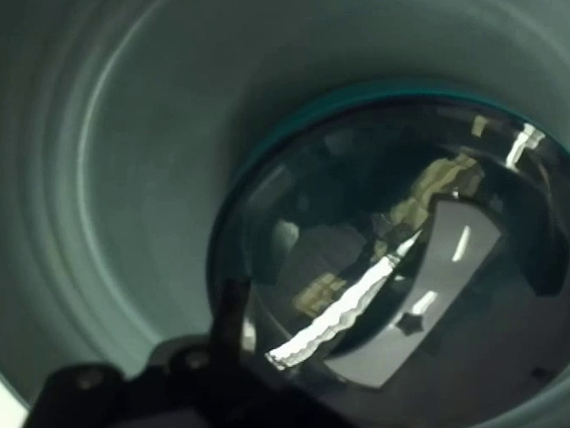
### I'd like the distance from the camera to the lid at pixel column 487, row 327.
0.171 meters

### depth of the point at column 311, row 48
0.178 meters

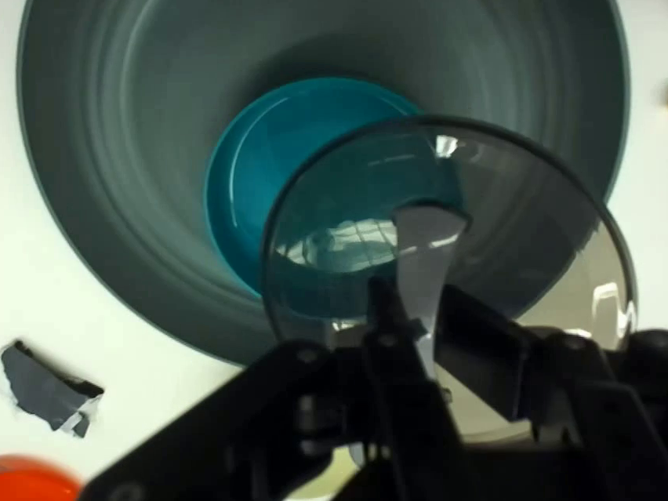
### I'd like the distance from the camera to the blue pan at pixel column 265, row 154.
0.269 meters

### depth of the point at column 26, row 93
0.233 meters

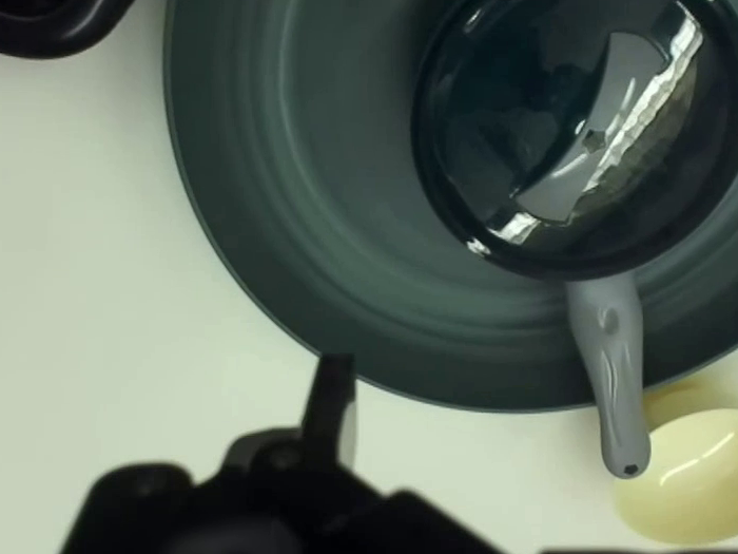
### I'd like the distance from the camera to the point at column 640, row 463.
0.313 meters

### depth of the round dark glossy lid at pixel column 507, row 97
0.242 meters

